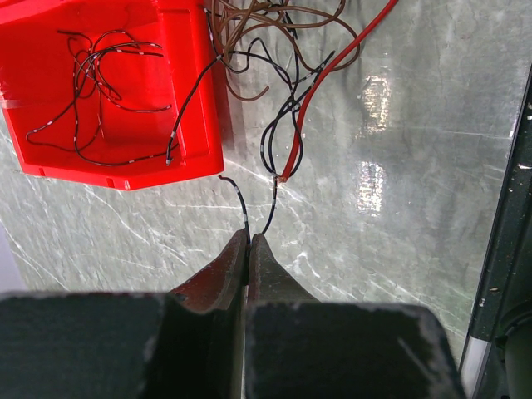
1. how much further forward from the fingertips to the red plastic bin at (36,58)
about 18 cm
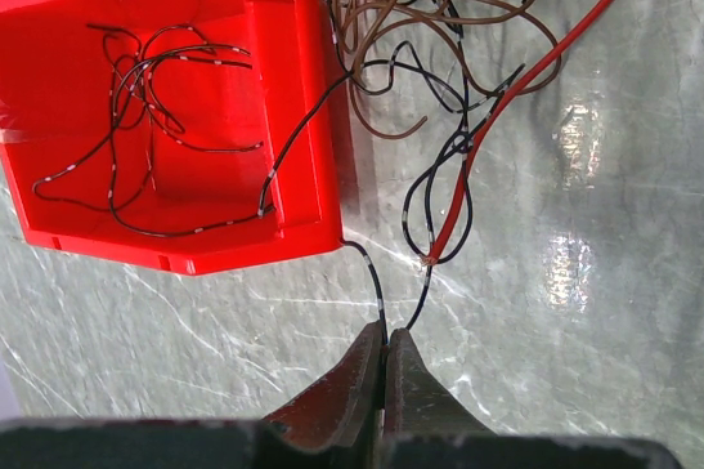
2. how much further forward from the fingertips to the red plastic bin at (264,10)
about 12 cm
